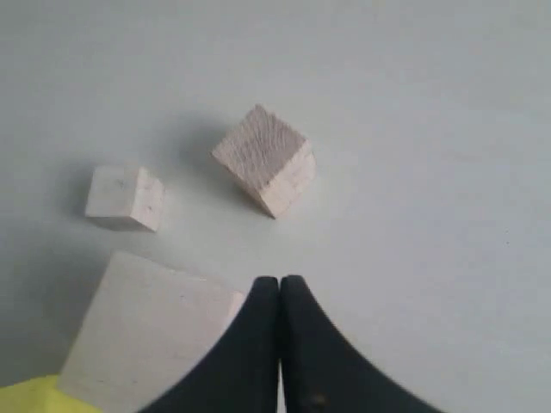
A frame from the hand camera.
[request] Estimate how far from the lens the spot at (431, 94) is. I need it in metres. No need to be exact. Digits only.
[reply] 0.33
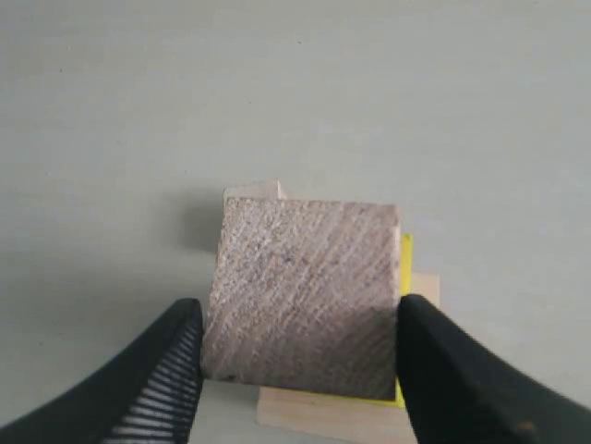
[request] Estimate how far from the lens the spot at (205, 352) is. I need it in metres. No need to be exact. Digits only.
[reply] 0.09
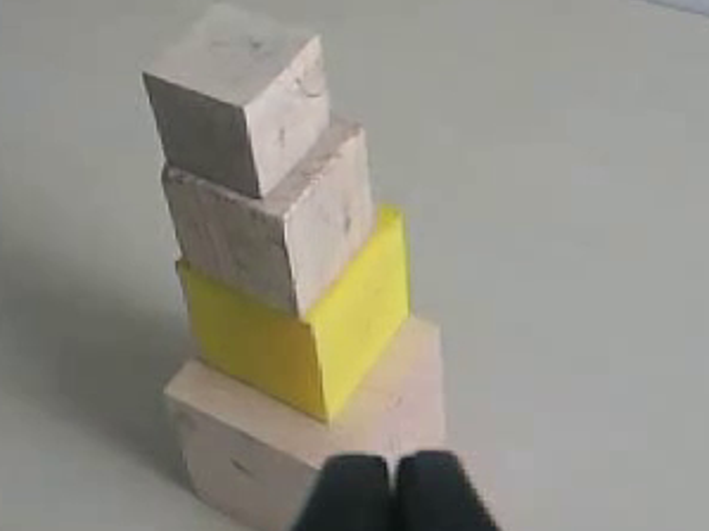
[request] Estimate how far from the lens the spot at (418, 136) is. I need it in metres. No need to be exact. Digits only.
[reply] 0.67
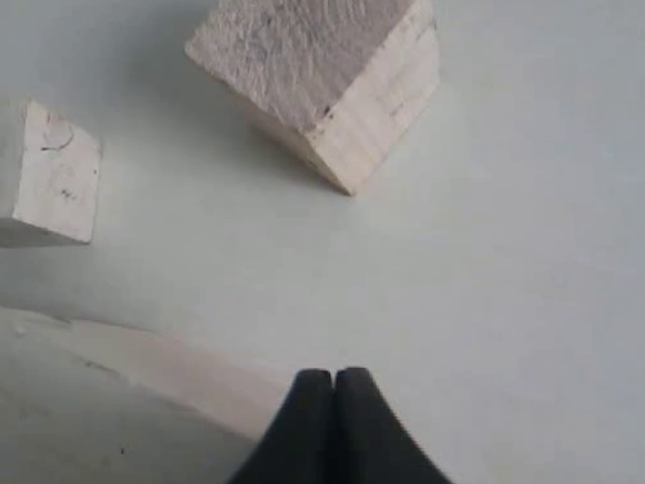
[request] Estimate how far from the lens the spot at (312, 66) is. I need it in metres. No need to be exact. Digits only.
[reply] 0.17
